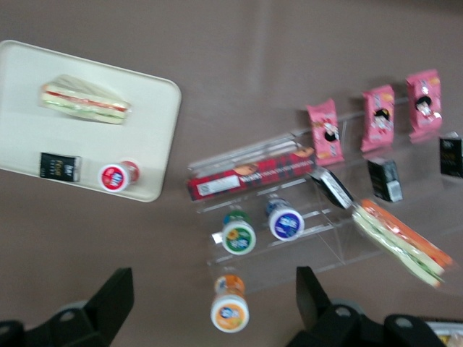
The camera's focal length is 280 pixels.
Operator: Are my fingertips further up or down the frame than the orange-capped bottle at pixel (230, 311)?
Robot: The fingertips are further up in the frame.
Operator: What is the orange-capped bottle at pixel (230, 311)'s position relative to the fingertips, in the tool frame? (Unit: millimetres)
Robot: 2 mm to the right, 182 mm down and 233 mm forward to get there.
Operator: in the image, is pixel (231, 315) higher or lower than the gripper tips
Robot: Pixel (231, 315) is lower in the image.
